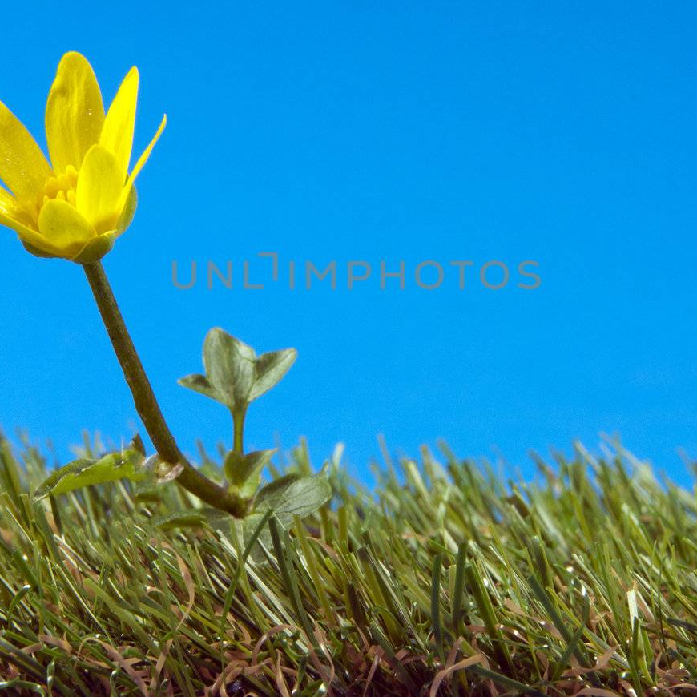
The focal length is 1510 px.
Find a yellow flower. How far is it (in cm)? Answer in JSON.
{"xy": [71, 173], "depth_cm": 20.2}
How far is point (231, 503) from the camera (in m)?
0.21
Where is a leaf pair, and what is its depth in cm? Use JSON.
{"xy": [237, 370], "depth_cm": 21.5}
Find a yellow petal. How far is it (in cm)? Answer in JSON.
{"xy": [73, 112], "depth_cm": 20.3}
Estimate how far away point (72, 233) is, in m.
0.19
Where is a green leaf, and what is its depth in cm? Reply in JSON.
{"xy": [97, 473], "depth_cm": 19.7}
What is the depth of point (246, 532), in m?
0.21
